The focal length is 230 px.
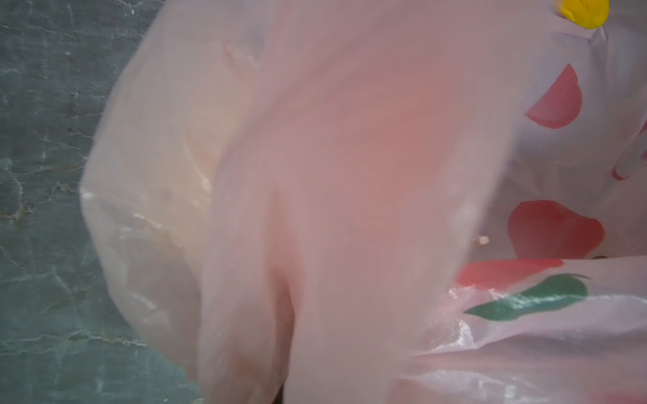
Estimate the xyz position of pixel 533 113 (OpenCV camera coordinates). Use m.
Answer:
(0.154, -0.054, 0.166)

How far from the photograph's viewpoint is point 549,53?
172mm

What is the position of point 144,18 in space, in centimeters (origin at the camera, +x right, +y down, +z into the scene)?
(-9.6, -8.7, 12.1)

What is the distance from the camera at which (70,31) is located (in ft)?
0.38

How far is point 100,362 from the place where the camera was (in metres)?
0.11

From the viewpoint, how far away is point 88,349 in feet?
0.35

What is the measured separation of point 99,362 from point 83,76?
0.432 feet

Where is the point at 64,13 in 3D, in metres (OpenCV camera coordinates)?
(-0.131, -0.084, 0.114)

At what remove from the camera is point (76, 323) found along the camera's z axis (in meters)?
0.11

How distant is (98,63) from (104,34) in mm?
15

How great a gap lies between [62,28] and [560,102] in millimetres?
314

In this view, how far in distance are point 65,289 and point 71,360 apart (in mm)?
31

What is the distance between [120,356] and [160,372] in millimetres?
20

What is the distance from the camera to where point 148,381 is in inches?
4.39

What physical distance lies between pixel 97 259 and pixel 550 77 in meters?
0.31

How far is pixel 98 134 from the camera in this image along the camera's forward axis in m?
0.11

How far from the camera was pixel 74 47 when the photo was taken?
114 millimetres

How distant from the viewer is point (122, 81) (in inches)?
4.61
